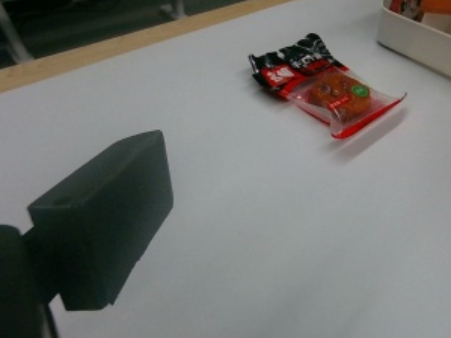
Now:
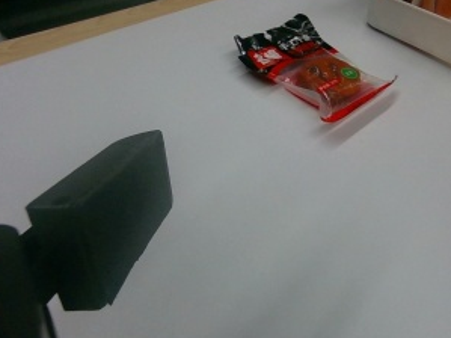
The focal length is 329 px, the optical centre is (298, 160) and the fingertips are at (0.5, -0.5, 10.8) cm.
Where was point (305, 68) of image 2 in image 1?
[316, 86]
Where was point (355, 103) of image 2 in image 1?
[365, 120]
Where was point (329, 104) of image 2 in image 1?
[340, 120]
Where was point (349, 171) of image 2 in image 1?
[359, 186]
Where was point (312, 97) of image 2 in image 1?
[323, 114]
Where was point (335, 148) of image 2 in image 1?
[346, 164]
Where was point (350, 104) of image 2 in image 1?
[361, 121]
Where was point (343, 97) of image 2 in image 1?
[353, 114]
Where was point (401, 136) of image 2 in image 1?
[411, 152]
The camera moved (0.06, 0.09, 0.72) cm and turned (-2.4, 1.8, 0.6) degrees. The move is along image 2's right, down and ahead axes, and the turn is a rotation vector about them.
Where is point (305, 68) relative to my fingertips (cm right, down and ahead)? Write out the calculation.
Match in image 1: (316, 86)
Lens distortion: small
Corrected for the turn = (316, 86) rotated by (2.4, -1.8, -0.6) degrees = (305, 71)
Disparity in y = 71 - 68 = 3 px, too small to triangulate
Depth ≈ 32.2 cm
Right of the camera = (x - centre x) · depth / focal length = (305 - 298) · 32.2 / 329 = 0.7 cm
Down from the camera = (y - centre y) · depth / focal length = (68 - 160) · 32.2 / 329 = -9.0 cm
Offset = (right, down, depth) - fingertips = (0.7, -9.0, 32.2) - (0.5, -0.5, 10.8) = (0.2, -8.5, 21.4) cm
Between the fingers? no
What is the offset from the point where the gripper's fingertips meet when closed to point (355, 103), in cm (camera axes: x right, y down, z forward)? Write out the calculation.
Match in image 1: (365, 120)
Lens distortion: small
Corrected for the turn = (365, 120) rotated by (2.4, -1.8, -0.6) degrees = (354, 106)
Disparity in y = 106 - 103 = 3 px, too small to triangulate
Depth ≈ 30.5 cm
Right of the camera = (x - centre x) · depth / focal length = (355 - 298) · 30.5 / 329 = 5.3 cm
Down from the camera = (y - centre y) · depth / focal length = (103 - 160) · 30.5 / 329 = -5.3 cm
Offset = (right, down, depth) - fingertips = (5.3, -5.3, 30.5) - (0.5, -0.5, 10.8) = (4.8, -4.8, 19.7) cm
Between the fingers? no
